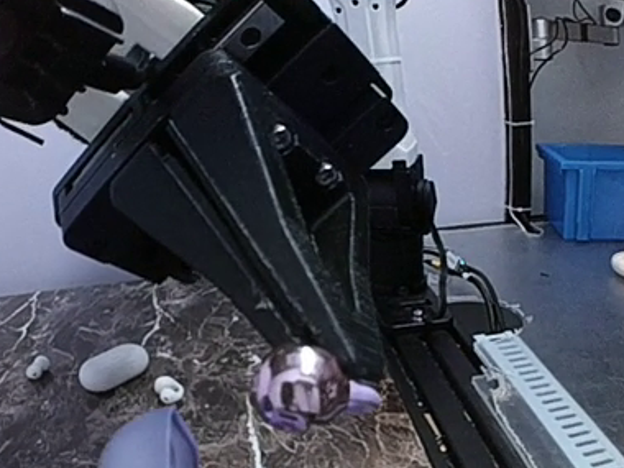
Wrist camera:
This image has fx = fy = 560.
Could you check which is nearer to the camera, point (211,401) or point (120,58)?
point (120,58)
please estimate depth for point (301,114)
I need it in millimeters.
175
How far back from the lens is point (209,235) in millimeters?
125
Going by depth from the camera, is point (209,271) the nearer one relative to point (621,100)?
Yes.
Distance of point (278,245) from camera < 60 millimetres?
No.
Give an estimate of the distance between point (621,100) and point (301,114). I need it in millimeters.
1052
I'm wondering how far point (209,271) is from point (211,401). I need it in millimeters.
333
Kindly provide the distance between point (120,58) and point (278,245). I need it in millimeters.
69
